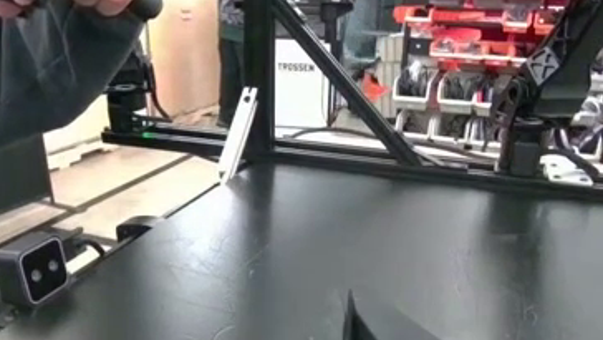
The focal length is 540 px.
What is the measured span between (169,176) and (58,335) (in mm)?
3118

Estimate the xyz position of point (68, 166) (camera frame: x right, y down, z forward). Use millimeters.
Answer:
(-1535, -18, 3505)

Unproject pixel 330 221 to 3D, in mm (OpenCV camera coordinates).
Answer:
(31, 57, 587)

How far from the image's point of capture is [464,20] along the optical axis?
245.0 cm

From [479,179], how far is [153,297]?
0.457 metres

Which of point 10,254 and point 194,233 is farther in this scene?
point 194,233

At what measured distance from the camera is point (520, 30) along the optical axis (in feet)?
7.641

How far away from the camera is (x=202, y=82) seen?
4.731 meters

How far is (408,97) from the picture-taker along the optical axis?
257.2 centimetres

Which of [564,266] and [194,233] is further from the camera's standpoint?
[194,233]

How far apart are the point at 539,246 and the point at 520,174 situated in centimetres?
17.9

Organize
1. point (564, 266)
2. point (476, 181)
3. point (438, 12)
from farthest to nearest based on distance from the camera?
point (438, 12)
point (476, 181)
point (564, 266)

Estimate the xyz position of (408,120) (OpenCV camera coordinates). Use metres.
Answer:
(0.507, -0.231, 2.597)

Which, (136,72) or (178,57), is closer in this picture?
(136,72)

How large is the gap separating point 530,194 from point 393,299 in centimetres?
33.6

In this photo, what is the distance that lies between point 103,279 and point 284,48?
356.8cm

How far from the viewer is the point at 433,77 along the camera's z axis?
2.532m

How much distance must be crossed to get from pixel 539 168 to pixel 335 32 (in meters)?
3.150

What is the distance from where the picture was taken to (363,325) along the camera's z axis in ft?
0.279

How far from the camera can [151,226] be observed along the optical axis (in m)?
0.558

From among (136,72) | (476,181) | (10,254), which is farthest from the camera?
(136,72)

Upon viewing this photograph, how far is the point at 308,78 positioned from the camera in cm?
389.7

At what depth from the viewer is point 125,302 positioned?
0.418 meters
